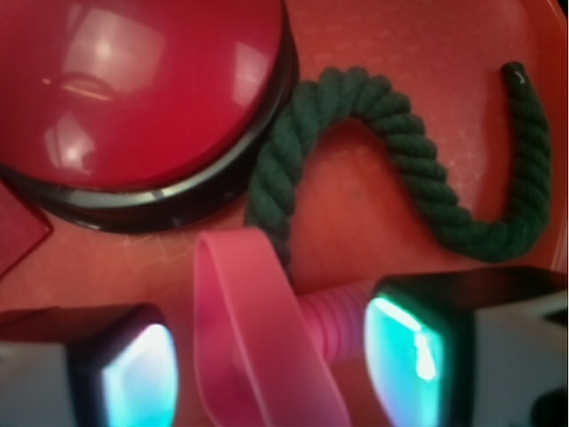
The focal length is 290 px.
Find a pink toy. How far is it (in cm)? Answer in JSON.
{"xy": [268, 344], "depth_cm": 4.8}
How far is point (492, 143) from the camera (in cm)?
10.1
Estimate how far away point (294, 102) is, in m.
0.069
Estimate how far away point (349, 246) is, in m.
0.091
